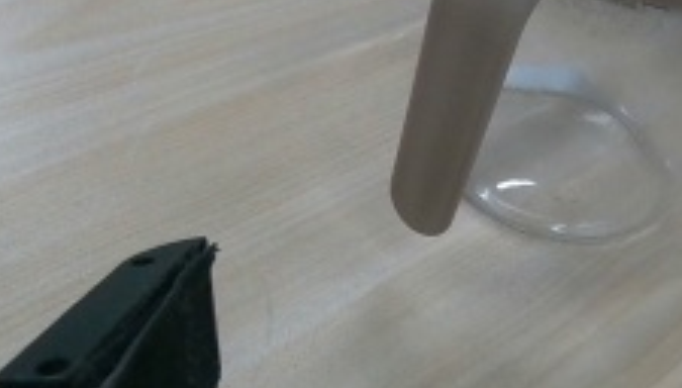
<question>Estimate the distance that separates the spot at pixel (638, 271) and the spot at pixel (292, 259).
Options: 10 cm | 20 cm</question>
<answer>10 cm</answer>
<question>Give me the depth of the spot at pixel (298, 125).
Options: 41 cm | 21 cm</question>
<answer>21 cm</answer>
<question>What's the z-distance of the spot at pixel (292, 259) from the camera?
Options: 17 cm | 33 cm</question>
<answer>17 cm</answer>
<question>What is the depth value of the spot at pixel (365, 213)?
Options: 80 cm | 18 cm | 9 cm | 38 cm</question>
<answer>18 cm</answer>
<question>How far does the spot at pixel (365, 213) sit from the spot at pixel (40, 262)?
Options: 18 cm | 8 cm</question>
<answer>8 cm</answer>
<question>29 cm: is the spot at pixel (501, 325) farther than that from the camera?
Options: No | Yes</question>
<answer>No</answer>
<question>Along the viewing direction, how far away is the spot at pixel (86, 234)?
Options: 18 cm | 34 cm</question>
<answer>18 cm</answer>
